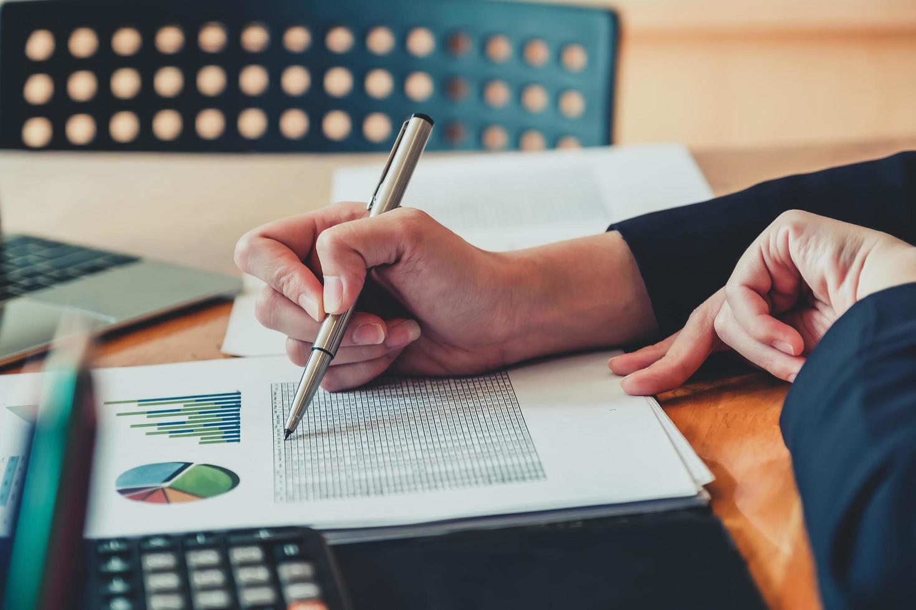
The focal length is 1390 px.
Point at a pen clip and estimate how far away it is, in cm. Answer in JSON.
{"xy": [387, 165], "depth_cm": 50.6}
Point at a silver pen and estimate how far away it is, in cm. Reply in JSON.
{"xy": [376, 206], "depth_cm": 50.8}
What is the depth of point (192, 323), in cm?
57.0
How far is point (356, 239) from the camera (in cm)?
48.2
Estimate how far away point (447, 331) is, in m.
0.51
